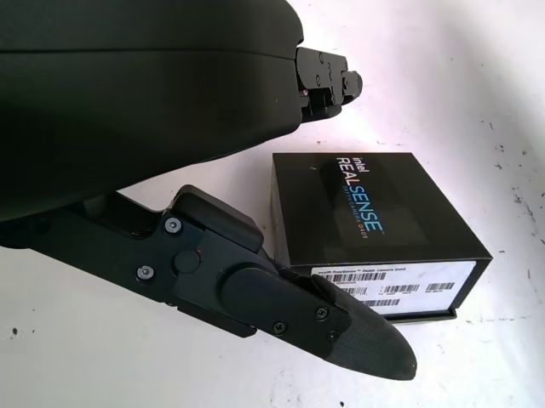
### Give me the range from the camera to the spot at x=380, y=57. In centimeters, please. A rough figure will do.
31

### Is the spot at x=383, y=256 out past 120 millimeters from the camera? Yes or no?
Yes.

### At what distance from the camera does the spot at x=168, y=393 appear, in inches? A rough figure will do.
7

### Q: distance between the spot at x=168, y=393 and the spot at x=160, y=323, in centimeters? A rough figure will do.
4

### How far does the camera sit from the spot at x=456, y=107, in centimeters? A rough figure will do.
29

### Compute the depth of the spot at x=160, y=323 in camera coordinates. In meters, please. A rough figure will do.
0.20

